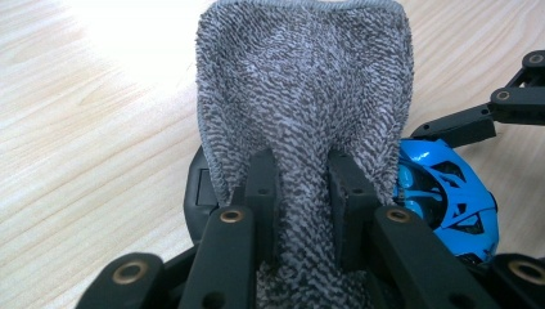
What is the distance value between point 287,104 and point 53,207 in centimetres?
14.1

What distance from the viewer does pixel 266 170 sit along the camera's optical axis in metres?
0.08

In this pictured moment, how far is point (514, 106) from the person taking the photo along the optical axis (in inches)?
5.25

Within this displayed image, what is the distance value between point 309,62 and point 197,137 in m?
0.10

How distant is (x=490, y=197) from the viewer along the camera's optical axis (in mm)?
140

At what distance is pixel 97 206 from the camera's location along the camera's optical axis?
149 mm

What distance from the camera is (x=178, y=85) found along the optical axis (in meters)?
0.19

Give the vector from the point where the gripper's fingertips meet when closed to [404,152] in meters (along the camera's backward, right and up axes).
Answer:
(-0.030, 0.058, 0.009)

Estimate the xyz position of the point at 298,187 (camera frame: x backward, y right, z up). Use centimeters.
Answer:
(-8.3, 0.8, -1.0)

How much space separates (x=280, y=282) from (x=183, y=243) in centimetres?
8.0

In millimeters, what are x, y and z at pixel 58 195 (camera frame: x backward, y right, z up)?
(-151, -117, -22)

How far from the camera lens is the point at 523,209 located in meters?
0.16

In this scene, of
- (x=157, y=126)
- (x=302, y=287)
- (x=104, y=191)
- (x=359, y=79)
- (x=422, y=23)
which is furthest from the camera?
(x=422, y=23)

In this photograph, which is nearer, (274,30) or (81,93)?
(274,30)

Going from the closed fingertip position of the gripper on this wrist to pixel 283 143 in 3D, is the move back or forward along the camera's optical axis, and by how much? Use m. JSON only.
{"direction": "back", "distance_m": 0.024}

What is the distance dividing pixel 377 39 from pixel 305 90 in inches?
1.54

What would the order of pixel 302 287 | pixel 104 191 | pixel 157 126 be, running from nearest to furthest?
pixel 302 287, pixel 104 191, pixel 157 126

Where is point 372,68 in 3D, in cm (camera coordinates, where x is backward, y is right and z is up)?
(-10.4, 3.7, 3.2)

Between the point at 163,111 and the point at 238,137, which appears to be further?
the point at 163,111

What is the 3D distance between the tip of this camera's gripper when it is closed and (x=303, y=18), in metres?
0.06

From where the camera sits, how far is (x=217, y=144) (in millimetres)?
92

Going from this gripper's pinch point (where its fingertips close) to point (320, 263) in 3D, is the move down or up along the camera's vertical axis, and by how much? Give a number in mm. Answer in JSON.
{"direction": "down", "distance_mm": 23}

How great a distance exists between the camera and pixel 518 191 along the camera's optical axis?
162mm

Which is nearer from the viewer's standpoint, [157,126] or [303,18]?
[303,18]

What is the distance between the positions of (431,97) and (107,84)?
0.23 m

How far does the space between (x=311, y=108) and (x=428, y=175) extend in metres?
0.08

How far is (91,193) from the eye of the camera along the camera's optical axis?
0.499 feet
